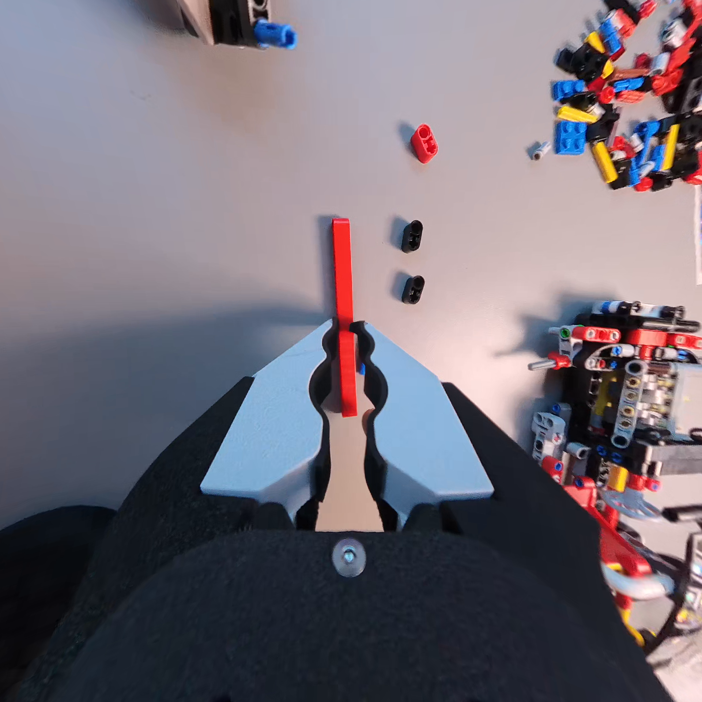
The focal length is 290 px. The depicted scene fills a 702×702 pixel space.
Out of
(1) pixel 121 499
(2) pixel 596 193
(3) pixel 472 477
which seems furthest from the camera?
(2) pixel 596 193

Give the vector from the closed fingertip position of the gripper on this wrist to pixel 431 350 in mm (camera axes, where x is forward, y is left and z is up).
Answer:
(19, -47, -14)

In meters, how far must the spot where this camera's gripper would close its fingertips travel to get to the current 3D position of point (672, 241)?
0.224

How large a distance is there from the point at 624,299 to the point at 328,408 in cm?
20.6

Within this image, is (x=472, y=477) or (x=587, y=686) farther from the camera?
(x=472, y=477)

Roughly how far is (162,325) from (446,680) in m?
0.155

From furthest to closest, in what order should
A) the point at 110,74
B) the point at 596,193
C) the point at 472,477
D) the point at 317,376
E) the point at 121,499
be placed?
the point at 596,193, the point at 121,499, the point at 110,74, the point at 317,376, the point at 472,477

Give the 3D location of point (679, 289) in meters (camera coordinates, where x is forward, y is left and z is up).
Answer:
(0.201, -0.224, 0.042)

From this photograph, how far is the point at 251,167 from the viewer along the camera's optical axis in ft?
0.456

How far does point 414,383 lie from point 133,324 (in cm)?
13.2

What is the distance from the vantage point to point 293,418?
8.1cm

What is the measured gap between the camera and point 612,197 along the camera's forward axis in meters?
0.181

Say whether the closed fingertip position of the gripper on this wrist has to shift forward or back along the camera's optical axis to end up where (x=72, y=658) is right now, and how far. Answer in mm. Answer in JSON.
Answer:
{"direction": "back", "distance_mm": 111}

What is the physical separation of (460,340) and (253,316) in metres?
0.118

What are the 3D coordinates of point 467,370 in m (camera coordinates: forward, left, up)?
(0.178, -0.070, -0.012)

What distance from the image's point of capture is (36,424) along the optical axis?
0.447 ft

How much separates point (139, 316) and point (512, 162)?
0.693 feet

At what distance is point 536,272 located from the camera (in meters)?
0.178

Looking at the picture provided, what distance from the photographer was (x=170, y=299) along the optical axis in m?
0.140

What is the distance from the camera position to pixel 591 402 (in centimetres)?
17.6

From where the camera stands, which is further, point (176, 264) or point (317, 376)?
point (176, 264)

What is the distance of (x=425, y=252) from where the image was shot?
0.532ft

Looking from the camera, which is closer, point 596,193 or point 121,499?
point 121,499

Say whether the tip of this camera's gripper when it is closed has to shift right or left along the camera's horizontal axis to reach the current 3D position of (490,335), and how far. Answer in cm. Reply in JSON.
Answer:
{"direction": "right", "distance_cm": 8.4}

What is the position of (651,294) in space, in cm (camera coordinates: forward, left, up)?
(19.7, -20.1, 3.8)

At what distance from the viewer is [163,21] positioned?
124 millimetres

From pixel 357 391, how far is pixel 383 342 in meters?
0.058
